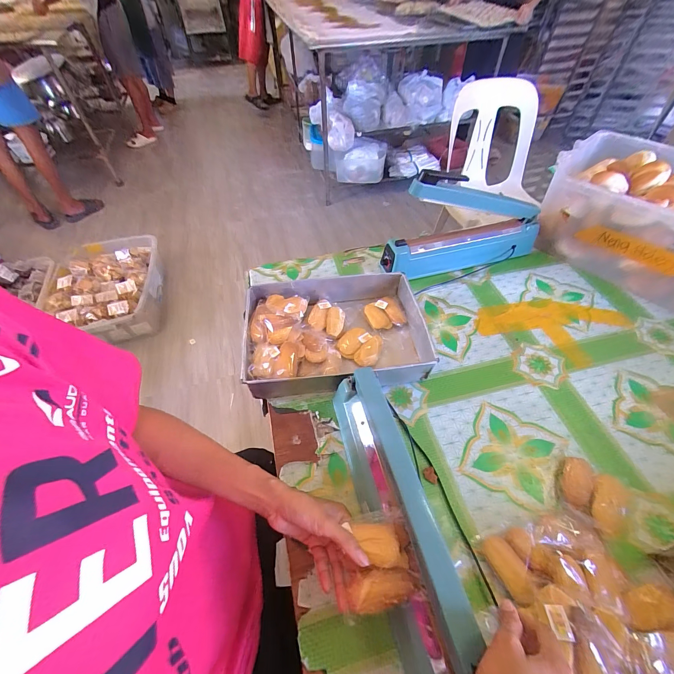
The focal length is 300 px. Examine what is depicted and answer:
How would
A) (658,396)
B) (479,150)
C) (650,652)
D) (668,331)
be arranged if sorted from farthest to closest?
(479,150), (668,331), (658,396), (650,652)

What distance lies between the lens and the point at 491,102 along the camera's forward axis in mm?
1189

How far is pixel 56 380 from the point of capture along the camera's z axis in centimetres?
21.6

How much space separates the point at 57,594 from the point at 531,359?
0.71m

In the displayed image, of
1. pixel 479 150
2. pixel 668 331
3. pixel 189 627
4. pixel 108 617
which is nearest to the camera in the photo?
pixel 108 617

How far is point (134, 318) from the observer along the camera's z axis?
136.7 cm

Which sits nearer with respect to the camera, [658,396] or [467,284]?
[658,396]

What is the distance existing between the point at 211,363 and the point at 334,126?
151.9 centimetres

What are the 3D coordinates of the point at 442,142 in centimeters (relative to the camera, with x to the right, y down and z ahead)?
(72.2, -133.3, 208.5)

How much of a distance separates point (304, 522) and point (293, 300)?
43.3cm

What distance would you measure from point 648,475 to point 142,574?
2.260 ft

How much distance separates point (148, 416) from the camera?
1.257ft

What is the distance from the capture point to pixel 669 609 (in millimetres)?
370

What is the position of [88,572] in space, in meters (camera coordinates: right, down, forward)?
(-0.147, 0.139, 0.180)

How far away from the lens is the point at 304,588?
0.39 metres

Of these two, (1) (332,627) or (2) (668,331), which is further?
(2) (668,331)

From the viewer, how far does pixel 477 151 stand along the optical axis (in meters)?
1.38

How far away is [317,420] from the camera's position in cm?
53.4

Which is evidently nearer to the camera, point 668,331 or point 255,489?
point 255,489

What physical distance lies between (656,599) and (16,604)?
2.072 ft

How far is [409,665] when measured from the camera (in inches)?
13.59

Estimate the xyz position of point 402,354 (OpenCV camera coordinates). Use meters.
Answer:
(0.132, 0.035, 0.609)

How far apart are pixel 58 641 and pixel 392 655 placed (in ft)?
1.19
